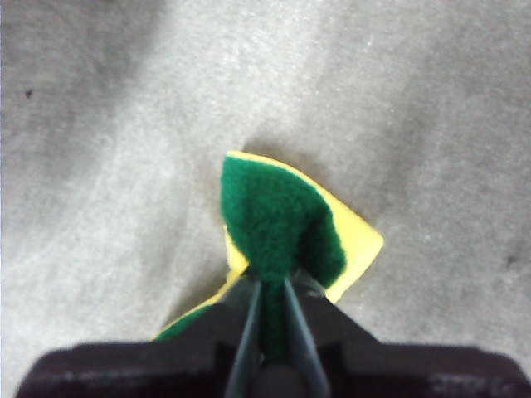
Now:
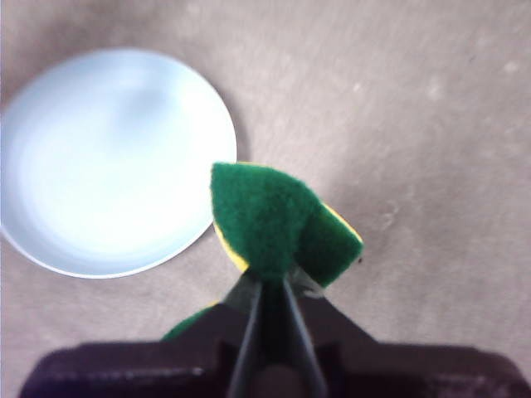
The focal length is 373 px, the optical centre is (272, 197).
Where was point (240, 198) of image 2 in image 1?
moved
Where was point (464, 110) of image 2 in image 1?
out of view
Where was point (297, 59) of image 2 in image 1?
out of view
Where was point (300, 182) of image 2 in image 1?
moved
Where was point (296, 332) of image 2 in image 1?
on the gripper
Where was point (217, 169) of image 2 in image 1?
moved
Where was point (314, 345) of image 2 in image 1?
on the gripper
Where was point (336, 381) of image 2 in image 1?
on the gripper
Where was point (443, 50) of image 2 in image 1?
out of view
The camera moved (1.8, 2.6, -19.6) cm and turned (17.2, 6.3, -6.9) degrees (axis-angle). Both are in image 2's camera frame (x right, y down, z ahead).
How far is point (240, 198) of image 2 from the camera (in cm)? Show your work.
Same point in image 1: it moved, so can't triangulate
Depth: about 12.7 cm
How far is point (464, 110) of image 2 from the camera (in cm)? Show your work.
Same point in image 1: out of view, so can't triangulate
Depth: about 35.7 cm
